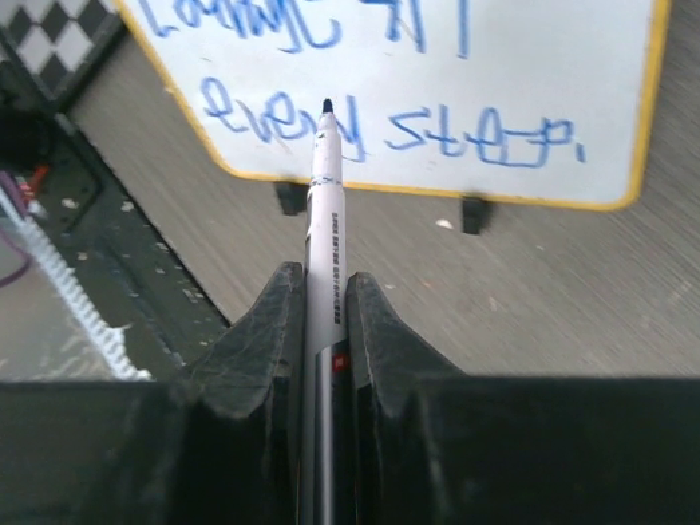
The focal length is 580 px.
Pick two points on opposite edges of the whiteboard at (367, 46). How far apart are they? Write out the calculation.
Real size ~ 29.8 cm
Endpoints: (142, 46), (661, 46)
Size in pixels = 661 - 142 = 519 px
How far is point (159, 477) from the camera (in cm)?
3.7
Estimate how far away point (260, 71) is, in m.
0.36
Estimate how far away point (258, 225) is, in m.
0.48
